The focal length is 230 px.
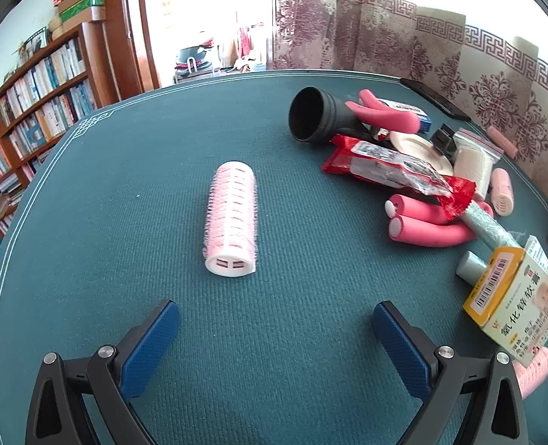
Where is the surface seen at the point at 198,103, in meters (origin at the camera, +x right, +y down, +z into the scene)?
(-0.102, -0.164, 0.276)

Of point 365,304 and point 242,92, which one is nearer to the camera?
point 365,304

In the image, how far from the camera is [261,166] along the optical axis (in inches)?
7.22

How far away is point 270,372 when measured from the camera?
0.303 feet

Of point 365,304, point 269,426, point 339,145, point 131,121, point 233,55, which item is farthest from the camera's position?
point 233,55

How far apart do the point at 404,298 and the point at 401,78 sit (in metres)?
0.51

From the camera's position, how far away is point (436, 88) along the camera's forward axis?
0.39 metres

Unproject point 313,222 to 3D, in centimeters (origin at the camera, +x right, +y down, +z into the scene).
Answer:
(2.5, 0.0, 14.8)

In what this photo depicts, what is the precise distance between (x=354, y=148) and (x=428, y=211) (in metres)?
0.07

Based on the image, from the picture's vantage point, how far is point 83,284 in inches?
4.59

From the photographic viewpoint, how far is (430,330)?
0.324ft

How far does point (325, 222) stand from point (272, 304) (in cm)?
6.4

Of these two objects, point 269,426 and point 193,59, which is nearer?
point 269,426

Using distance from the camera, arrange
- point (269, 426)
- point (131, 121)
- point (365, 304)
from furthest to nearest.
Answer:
point (131, 121), point (365, 304), point (269, 426)

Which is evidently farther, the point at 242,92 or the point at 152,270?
the point at 242,92

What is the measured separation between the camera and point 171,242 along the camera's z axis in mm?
138

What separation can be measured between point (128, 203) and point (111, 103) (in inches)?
46.22

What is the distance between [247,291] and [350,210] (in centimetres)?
8.7

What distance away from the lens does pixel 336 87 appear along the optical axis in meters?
0.32

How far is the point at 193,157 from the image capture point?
0.637ft

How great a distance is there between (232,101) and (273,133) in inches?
4.12

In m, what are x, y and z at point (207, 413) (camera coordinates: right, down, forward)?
(-0.032, 0.088, 0.078)

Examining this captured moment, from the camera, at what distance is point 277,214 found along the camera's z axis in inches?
6.00
